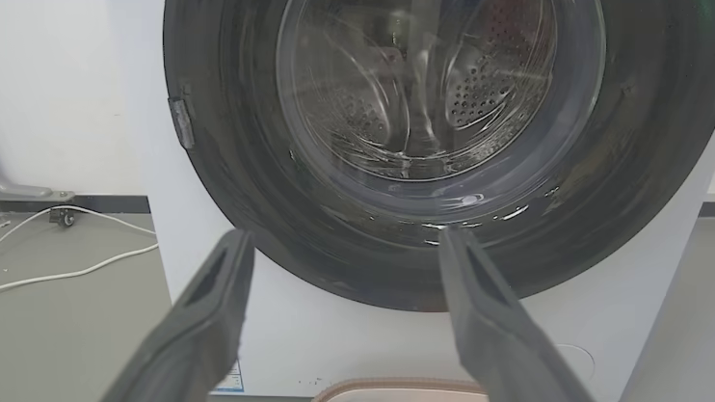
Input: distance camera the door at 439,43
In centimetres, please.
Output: It's 48.0 centimetres away.
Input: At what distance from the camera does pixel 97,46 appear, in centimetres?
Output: Its depth is about 103.1 centimetres.
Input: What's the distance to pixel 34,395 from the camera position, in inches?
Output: It's roughly 28.2 inches from the lens.
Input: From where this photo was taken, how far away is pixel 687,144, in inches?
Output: Depth: 16.6 inches.
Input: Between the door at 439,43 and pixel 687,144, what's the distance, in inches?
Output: Roughly 9.8 inches.
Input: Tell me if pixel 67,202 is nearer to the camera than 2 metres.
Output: yes
